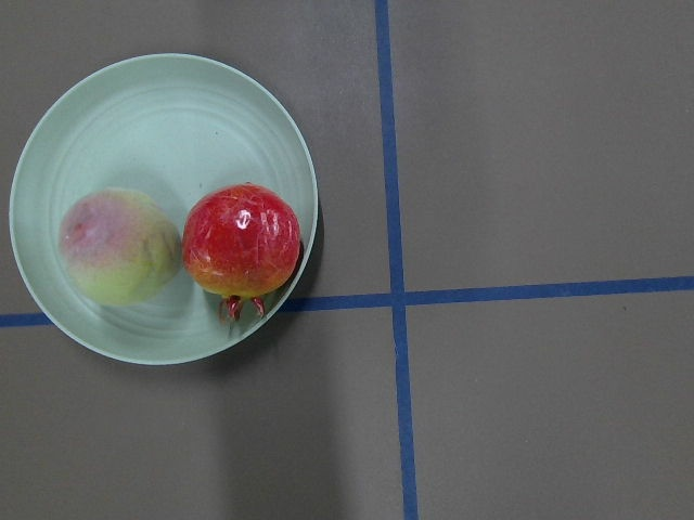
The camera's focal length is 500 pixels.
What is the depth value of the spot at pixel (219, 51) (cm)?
39.9 cm.

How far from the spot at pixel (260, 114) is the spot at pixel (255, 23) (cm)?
8.3 cm.

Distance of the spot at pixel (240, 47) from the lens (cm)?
39.8 cm.

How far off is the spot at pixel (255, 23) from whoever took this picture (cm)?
39.9 cm.

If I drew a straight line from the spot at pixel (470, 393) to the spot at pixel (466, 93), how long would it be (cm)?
22.8 cm.

